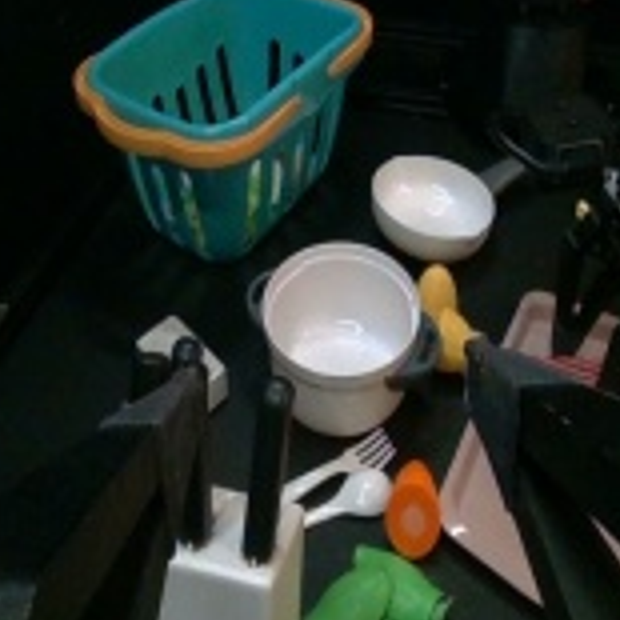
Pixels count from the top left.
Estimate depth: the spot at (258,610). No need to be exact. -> The spot at (258,610) appears at a camera distance of 25 cm.
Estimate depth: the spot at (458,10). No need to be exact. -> The spot at (458,10) appears at a camera distance of 87 cm.
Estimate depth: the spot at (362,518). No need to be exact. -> The spot at (362,518) appears at a camera distance of 45 cm.
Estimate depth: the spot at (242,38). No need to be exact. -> The spot at (242,38) appears at a camera distance of 73 cm.
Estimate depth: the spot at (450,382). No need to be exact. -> The spot at (450,382) appears at a camera distance of 52 cm.
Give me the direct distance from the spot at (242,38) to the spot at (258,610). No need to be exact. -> The straight-line distance between the spot at (242,38) and the spot at (258,610) is 58 cm.
